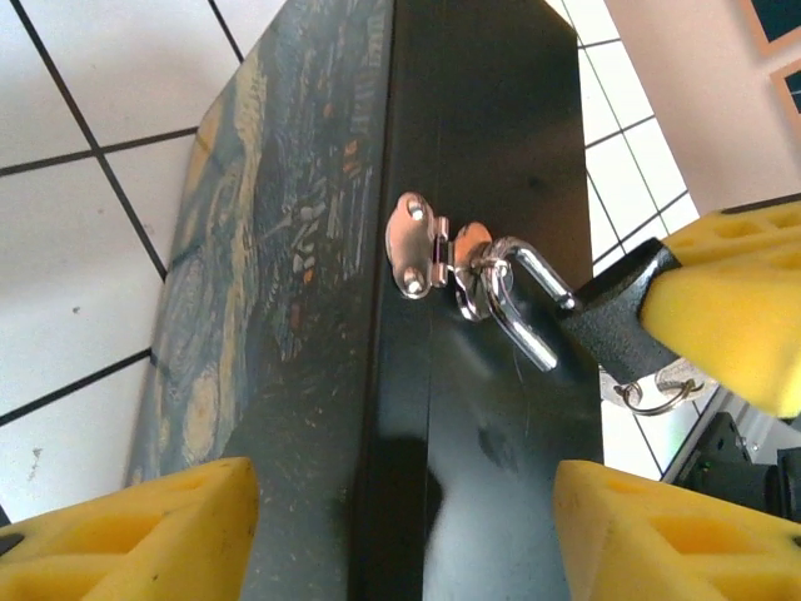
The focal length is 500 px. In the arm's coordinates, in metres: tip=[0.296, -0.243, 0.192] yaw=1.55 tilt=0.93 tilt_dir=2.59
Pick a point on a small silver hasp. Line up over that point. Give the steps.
Small silver hasp: pixel (421, 244)
Spot straight below the gripper: (405, 483)
Error right in the image ≈ -0.001 m
Error up in the image ≈ 0.045 m
Image right, in the arm's axes = (cos(yaw), sin(yaw)) = (cos(1.55), sin(1.55)) = (0.021, 1.000)
Image up, in the arm's axes = (-sin(yaw), cos(yaw)) = (-1.000, 0.021)
Move = error right × image right + error up × image up = -0.001 × (0.021, 1.000) + 0.045 × (-1.000, 0.021) = (-0.045, 0.000) m
Goal = tip + move = (0.296, -0.243) + (-0.045, 0.000) = (0.251, -0.243) m
Distance to move = √((-0.045)² + 0.000²) = 0.045 m
Lined up before moving (within 0.02 m)? 0.045 ≥ 0.02, so no
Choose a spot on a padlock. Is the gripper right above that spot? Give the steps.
Padlock: pixel (620, 326)
Spot straight below the gripper: (405, 483)
Error right in the image ≈ 0.061 m
Error up in the image ≈ 0.037 m
Image right, in the arm's axes = (cos(yaw), sin(yaw)) = (cos(1.55), sin(1.55)) = (0.021, 1.000)
Image up, in the arm's axes = (-sin(yaw), cos(yaw)) = (-1.000, 0.021)
Move = error right × image right + error up × image up = 0.061 × (0.021, 1.000) + 0.037 × (-1.000, 0.021) = (-0.036, 0.062) m
Goal = tip + move = (0.296, -0.243) + (-0.036, 0.062) = (0.260, -0.181) m
Distance to move = √((-0.036)² + 0.062²) = 0.072 m
Lined up (within 0.02 m)? 0.072 ≥ 0.02, so no
